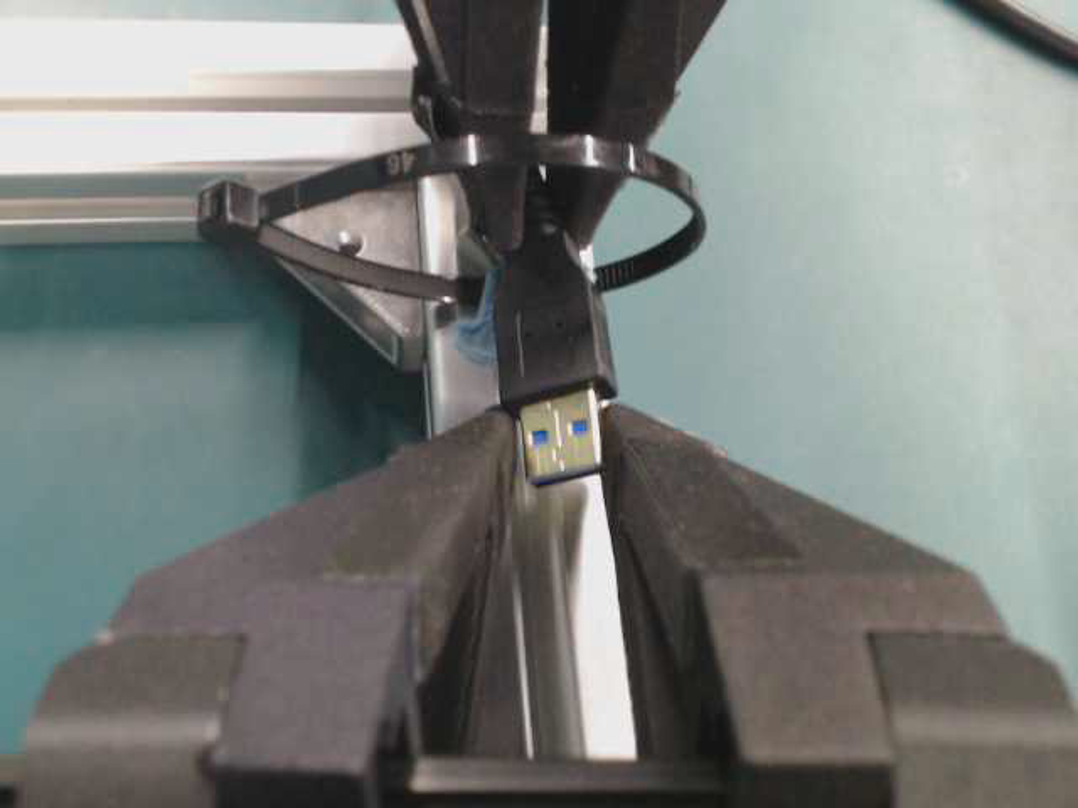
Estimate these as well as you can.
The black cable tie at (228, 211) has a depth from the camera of 0.140 m.
